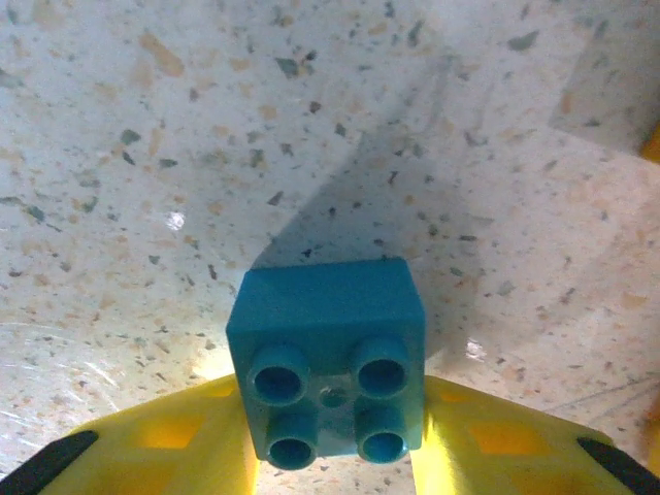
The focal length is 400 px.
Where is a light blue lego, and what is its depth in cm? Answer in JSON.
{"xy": [326, 337], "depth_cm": 6.6}
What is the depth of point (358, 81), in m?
0.064
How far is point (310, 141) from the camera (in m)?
0.068
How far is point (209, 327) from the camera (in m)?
0.086
